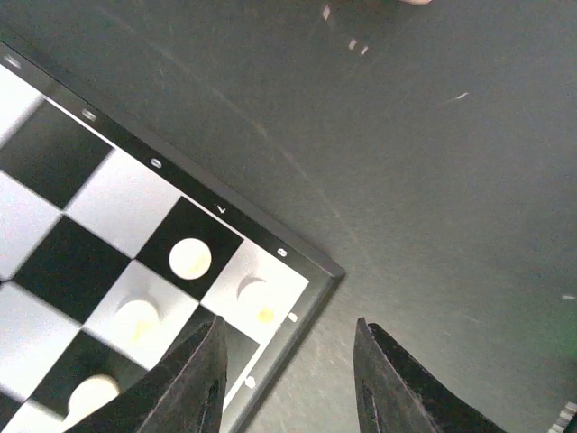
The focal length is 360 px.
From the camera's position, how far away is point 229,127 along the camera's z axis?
165 mm

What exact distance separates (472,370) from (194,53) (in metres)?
0.212

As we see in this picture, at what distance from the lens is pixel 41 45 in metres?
0.150

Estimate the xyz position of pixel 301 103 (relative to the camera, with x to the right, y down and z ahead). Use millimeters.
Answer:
(6, -56, 173)

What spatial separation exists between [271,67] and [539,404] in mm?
229

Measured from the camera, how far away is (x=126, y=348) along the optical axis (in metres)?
0.137

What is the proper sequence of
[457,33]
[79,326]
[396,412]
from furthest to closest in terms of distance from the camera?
[457,33]
[79,326]
[396,412]

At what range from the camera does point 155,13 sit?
161 millimetres

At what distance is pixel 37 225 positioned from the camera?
0.133 metres

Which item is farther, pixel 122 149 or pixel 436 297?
pixel 436 297

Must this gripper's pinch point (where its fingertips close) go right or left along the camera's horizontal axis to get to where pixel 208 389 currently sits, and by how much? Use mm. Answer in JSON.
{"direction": "left", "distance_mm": 19}

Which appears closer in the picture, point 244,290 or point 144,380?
point 144,380

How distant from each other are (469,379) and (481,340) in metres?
0.021

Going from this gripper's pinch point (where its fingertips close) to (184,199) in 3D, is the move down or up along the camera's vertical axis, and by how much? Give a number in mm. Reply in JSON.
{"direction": "up", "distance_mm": 41}

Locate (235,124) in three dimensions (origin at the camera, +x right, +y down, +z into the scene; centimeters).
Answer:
(-2.5, -4.4, 16.6)

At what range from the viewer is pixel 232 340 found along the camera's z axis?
145 millimetres

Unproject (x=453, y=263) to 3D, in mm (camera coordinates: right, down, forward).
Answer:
(86, 24, 185)

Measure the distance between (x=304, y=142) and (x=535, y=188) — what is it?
5.34 inches

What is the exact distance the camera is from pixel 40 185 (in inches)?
5.25

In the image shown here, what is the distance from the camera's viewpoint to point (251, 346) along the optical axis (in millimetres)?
147

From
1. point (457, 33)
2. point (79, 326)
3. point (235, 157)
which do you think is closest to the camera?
point (79, 326)

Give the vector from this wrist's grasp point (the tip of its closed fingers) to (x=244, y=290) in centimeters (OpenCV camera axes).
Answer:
(-1.9, -0.3, 5.1)

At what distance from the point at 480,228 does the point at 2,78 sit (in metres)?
0.227

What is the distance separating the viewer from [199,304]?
0.470 ft

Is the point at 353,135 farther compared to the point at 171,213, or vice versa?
the point at 353,135

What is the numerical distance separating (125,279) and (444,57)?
19.2cm

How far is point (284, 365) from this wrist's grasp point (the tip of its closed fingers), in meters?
0.062
